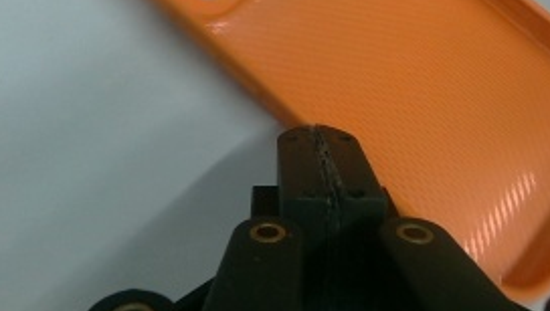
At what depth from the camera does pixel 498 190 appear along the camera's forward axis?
12.0cm

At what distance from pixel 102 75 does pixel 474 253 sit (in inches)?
4.16

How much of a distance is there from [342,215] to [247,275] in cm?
2.2

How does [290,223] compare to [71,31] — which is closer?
[290,223]

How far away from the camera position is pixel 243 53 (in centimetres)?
12.3

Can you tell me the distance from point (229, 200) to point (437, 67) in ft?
0.235

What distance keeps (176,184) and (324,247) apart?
4.9cm

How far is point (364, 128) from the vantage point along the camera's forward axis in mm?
121

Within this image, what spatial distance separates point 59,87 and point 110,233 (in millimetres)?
42

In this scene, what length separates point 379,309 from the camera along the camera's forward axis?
0.075 m

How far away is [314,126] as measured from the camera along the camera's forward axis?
0.106m

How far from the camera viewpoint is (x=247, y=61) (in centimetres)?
12.2

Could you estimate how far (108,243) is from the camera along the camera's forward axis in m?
0.108

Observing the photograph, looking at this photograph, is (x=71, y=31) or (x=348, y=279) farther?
(x=71, y=31)

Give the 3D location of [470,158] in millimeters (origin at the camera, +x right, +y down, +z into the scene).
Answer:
(54, 1, 122)

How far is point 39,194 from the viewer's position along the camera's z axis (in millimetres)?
110

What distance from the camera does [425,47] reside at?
12.9cm

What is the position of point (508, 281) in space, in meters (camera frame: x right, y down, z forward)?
(0.050, 0.027, 0.096)

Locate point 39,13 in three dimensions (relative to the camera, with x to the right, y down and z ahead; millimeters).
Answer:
(-67, -40, 122)

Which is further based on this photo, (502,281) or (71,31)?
(71,31)

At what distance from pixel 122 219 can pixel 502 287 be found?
89 millimetres
